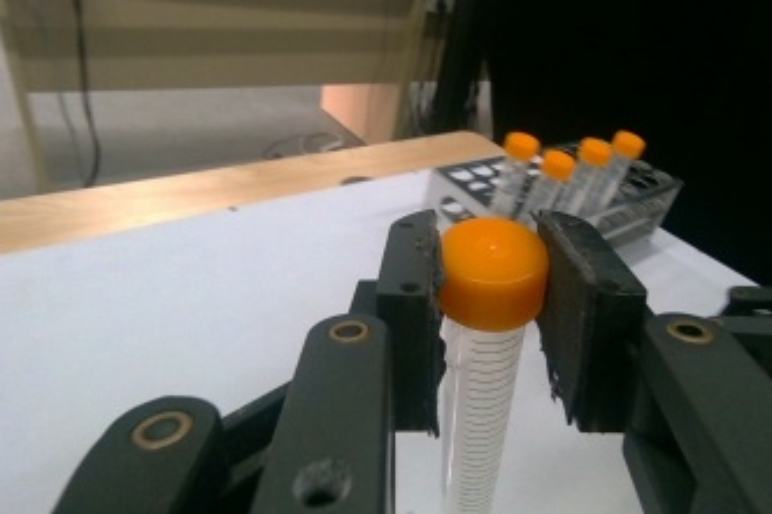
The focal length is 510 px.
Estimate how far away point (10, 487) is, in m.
0.221
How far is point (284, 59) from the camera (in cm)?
155.3
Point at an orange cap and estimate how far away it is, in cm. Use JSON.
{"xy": [477, 287], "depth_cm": 9.3}
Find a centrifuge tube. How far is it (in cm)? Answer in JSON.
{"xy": [522, 147], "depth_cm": 33.4}
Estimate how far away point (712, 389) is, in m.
0.061
